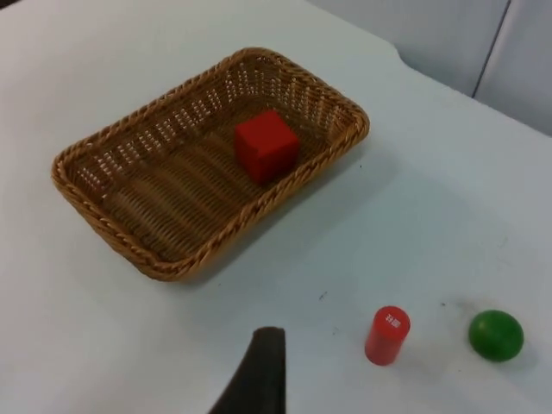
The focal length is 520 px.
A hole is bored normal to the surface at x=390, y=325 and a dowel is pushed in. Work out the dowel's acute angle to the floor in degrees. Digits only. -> 87
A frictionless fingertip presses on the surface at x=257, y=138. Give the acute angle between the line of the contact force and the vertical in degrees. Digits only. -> 2
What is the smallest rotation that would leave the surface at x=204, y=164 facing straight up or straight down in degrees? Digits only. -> 1
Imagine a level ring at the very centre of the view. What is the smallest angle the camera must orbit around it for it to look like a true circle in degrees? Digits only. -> 38
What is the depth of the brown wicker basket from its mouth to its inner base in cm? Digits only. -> 5.4
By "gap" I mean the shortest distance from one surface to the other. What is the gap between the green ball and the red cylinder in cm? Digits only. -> 6.3
